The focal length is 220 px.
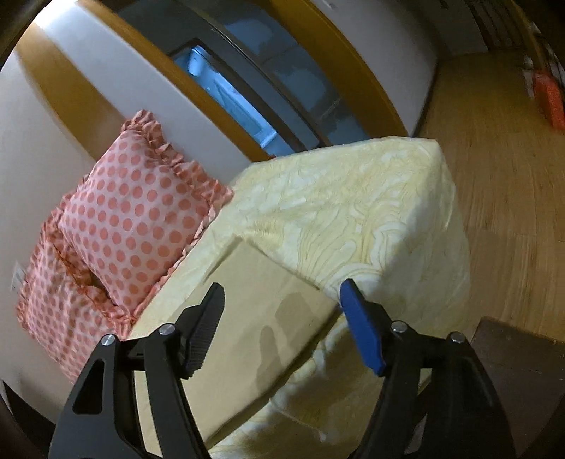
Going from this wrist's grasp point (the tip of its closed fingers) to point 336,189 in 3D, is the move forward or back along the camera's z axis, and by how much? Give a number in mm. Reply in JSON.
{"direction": "forward", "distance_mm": 69}

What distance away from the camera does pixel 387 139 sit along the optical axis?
185 millimetres

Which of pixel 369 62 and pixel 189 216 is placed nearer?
pixel 189 216

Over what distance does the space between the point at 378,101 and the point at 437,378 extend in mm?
1494

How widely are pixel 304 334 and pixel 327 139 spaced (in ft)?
4.47

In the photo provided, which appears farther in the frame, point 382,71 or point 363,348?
point 382,71

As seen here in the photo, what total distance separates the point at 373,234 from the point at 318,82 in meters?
1.46

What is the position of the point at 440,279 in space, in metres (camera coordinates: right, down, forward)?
(0.130, 0.040, 0.141)

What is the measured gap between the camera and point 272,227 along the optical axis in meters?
0.22

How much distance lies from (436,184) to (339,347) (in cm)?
13.5

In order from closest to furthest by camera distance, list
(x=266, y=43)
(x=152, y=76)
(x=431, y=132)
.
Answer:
(x=152, y=76) → (x=266, y=43) → (x=431, y=132)

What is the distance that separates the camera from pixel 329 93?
125.1cm

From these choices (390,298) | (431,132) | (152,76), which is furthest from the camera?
(431,132)

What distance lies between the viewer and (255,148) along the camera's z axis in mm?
723

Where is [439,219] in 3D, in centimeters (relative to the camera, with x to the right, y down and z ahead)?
(12.0, -0.9, 13.4)

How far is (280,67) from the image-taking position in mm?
1035

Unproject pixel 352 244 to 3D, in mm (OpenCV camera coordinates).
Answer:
(47, 9, 141)

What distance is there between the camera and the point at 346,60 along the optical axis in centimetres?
96.8

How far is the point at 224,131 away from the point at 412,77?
6.220 ft

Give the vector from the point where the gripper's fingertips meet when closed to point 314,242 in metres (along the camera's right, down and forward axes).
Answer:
(0.024, -0.028, 0.038)

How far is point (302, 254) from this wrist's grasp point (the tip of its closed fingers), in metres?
0.04

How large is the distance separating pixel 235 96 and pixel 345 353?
2747mm

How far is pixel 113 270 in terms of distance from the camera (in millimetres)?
405

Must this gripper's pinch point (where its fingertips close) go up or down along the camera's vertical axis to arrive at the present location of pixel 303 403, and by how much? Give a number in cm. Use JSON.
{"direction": "down", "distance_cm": 6.3}

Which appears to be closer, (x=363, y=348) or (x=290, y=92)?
(x=363, y=348)

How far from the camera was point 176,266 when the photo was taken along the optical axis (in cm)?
43.5

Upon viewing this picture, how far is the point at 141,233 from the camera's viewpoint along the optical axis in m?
0.42
